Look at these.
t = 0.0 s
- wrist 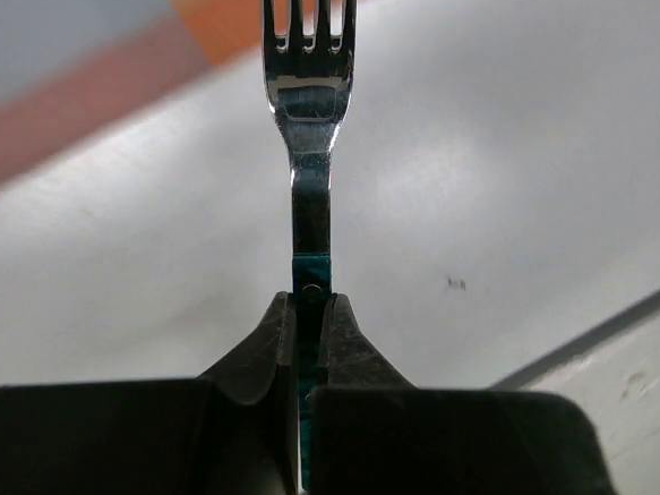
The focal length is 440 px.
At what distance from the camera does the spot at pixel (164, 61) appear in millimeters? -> 185 mm
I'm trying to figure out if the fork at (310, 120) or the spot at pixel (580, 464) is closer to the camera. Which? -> the spot at pixel (580, 464)
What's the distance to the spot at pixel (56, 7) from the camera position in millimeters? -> 172 mm
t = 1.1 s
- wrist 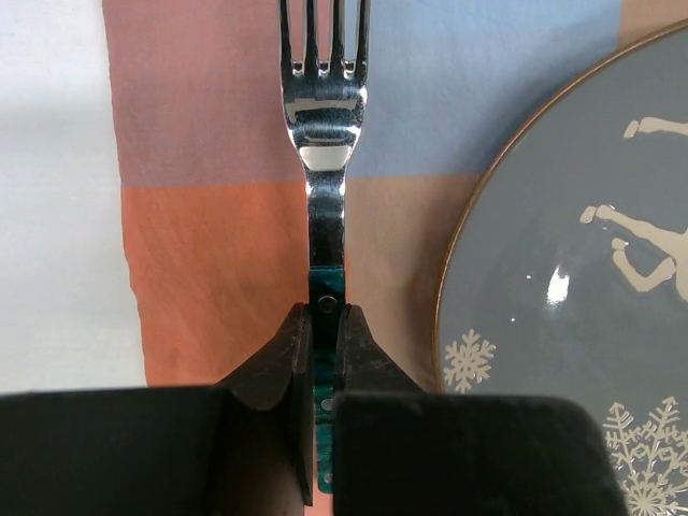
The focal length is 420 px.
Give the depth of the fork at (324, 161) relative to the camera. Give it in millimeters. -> 125 mm
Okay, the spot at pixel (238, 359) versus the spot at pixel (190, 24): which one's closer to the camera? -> the spot at pixel (190, 24)
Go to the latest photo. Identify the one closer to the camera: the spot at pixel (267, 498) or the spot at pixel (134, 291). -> the spot at pixel (267, 498)
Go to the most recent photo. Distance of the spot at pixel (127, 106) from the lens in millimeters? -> 152 mm
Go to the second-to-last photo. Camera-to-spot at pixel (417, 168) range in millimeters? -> 221 mm
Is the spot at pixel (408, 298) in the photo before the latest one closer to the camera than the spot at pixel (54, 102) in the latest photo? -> nope
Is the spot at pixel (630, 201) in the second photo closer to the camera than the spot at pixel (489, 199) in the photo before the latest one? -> yep
